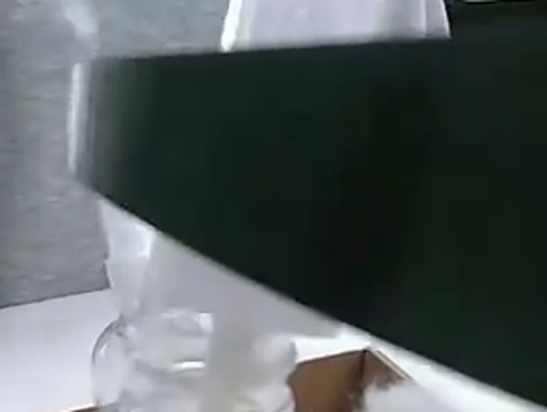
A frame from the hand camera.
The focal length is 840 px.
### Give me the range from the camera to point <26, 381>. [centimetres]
about 42.2 cm

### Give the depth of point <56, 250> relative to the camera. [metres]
about 0.483 m

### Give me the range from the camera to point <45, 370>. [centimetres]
about 43.2 cm

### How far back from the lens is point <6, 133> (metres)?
about 0.445 m

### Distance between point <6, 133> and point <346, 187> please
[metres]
about 0.409 m

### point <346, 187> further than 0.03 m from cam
yes

